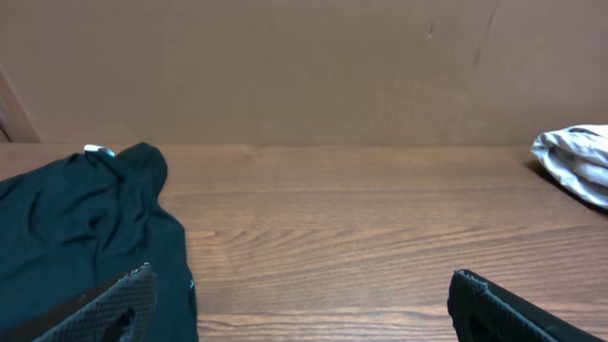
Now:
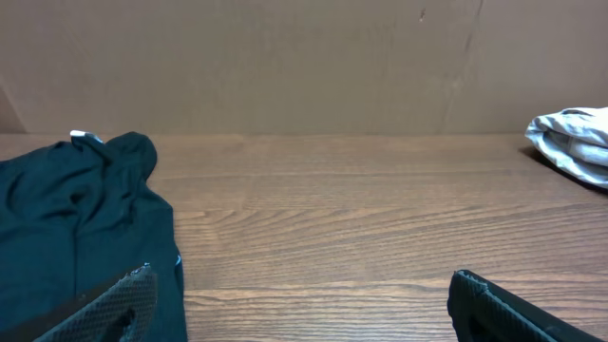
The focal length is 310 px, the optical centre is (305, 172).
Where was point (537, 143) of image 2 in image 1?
[542, 160]
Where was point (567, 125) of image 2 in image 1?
[573, 144]
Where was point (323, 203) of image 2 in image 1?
[329, 223]
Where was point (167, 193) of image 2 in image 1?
[178, 210]
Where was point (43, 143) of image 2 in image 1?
[57, 154]
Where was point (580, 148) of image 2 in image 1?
[585, 168]
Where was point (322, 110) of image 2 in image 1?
[329, 122]
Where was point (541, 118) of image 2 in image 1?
[547, 134]
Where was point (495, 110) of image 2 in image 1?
[502, 123]
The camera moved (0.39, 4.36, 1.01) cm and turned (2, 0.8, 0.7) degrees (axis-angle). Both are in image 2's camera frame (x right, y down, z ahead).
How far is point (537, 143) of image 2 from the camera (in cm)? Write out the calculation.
Same point in image 1: (542, 160)
Lens distortion: small
With the camera's turn undone = (542, 160) rotated by (-2, -0.8, -0.7) degrees = (535, 168)
Disparity in y = 168 - 143 = 25 px
Pixels from centre = 168 - 172 = -4 px
Depth = (focal length × move down - pixels from centre × move ahead) / disparity = (310 × 4.36 - (-4) × 1.01) / 25 = (1351.6 - (-4.04)) / 25 = 1355.64 / 25 = 54.2 cm
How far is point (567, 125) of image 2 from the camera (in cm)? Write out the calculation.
Same point in image 1: (573, 144)
Lens distortion: small
With the camera's turn undone = (573, 144) rotated by (-2, -0.8, -0.7) degrees = (565, 152)
Disparity in y = 152 - 125 = 27 px
Pixels from centre = 152 - 172 = -20 px
Depth = (focal length × move down - pixels from centre × move ahead) / disparity = (310 × 4.36 - (-20) × 1.01) / 27 = (1351.6 - (-20.2)) / 27 = 1371.8 / 27 = 50.8 cm
